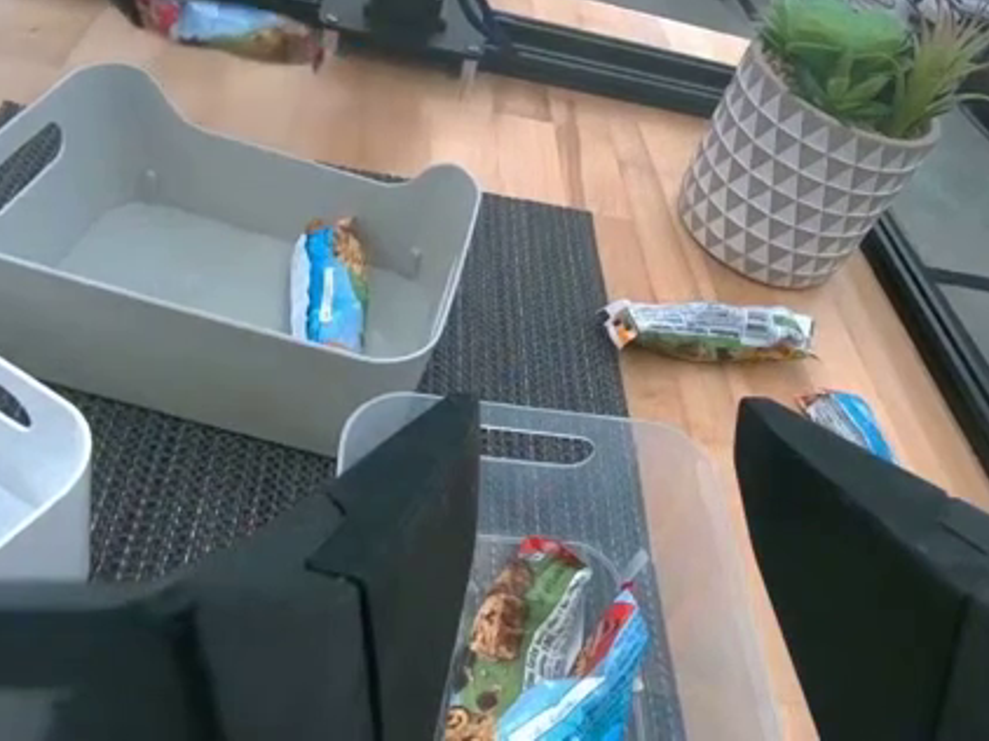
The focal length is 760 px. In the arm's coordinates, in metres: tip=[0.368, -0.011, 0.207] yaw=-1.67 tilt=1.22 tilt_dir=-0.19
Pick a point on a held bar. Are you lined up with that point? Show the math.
Held bar: pixel (223, 26)
Where the gripper would land if lowered vertically: below the picture
Offset right in the picture ≈ -0.168 m
Offset up in the picture ≈ 0.365 m
Picture right, in the arm's axes = (cos(yaw), sin(yaw)) = (cos(-1.67), sin(-1.67)) = (-0.099, -0.995)
Picture up, in the arm's axes = (-sin(yaw), cos(yaw)) = (0.995, -0.099)
Move = offset right × picture right + offset up × picture up = -0.168 × (-0.099, -0.995) + 0.365 × (0.995, -0.099) = (0.380, 0.131) m
Target = tip + move = (0.368, -0.011) + (0.380, 0.131) = (0.748, 0.120) m
Length of the move = √(0.380² + 0.131²) = 0.402 m
Lined up (within 0.02 m)? 0.402 ≥ 0.02, so no
